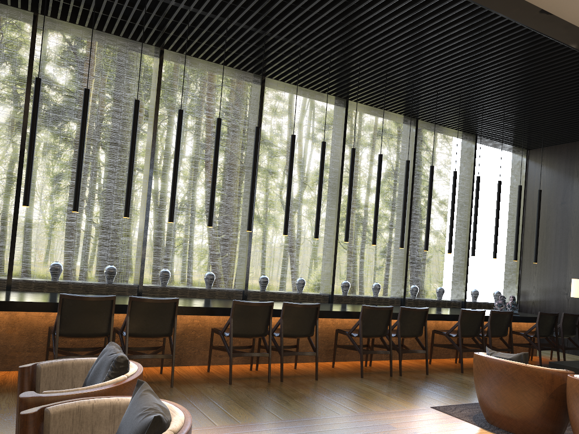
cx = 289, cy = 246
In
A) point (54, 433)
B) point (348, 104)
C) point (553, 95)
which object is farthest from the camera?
point (348, 104)

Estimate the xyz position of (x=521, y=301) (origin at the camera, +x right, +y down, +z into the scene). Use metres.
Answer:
(4.66, 1.10, 10.07)

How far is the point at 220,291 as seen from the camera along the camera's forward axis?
7112 millimetres

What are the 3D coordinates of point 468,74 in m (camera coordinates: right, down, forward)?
(2.38, -2.29, 6.65)

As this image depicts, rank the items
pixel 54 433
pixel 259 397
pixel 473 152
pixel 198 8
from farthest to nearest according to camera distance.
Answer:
pixel 473 152, pixel 198 8, pixel 259 397, pixel 54 433

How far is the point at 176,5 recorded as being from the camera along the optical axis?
220 inches

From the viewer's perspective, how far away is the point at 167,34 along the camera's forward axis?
6.31 m

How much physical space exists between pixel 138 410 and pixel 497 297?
9247 mm

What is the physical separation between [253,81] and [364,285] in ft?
12.1

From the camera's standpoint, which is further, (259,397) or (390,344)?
(390,344)

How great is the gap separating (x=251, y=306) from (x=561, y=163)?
7497 millimetres

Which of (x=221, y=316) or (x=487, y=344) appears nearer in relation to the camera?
(x=221, y=316)

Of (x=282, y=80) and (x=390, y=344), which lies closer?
(x=390, y=344)

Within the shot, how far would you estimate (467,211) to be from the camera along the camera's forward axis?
949cm

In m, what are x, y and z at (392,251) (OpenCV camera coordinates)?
(1.77, 0.09, 8.61)

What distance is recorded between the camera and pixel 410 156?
8795mm

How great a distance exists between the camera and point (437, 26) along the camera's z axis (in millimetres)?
5455

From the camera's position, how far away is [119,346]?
9.42 feet

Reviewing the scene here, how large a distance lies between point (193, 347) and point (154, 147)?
271cm

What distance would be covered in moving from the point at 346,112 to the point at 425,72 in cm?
160

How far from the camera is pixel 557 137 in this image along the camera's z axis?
360 inches

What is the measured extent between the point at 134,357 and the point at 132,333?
0.23 metres

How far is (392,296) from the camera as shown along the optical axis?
8.92m
